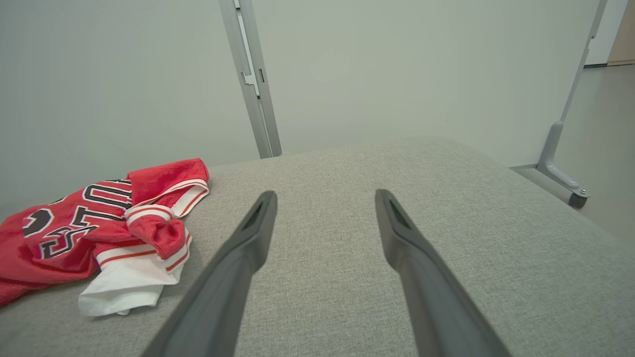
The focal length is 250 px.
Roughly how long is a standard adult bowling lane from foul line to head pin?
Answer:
About 18 metres (60 feet)
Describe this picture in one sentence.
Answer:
A gripper with two dark fingers is over a grey fabric-like surface, with a crumpled red and white jersey to the left and pale panels behind.
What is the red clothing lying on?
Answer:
The grey surface
How far is the garment at (74, 233) away from the spot at pixel (290, 25), in centimeters?
Answer:
63.1 cm
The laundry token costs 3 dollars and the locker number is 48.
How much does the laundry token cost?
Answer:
3 dollars
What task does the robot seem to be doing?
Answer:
Probably handling or folding clothing
